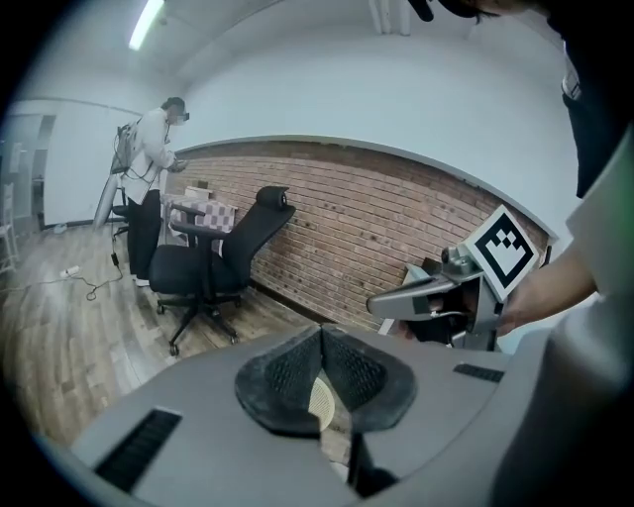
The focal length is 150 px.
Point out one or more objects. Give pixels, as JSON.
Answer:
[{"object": "bin", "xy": [319, 402]}, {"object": "person", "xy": [155, 138]}]

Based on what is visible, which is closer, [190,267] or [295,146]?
[190,267]

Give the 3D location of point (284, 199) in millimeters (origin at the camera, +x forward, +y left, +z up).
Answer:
(1051, 247, 380)

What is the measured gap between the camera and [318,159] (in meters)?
1.058

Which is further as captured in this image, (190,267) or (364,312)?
(364,312)

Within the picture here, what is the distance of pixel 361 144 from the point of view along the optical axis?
0.845 m

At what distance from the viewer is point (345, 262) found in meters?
1.101

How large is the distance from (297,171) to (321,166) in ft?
0.672

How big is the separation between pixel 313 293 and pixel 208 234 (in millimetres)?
919

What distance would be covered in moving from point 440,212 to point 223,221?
1.771m

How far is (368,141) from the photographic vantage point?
0.796 m

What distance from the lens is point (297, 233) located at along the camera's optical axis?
47.45 inches

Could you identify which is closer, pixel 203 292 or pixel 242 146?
pixel 203 292

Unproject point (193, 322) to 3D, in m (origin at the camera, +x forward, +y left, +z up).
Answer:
(0.817, 0.879, -0.502)

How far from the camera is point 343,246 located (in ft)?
3.571

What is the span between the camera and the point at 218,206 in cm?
117.4

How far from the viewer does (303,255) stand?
3.983 feet

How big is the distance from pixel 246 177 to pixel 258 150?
297 millimetres
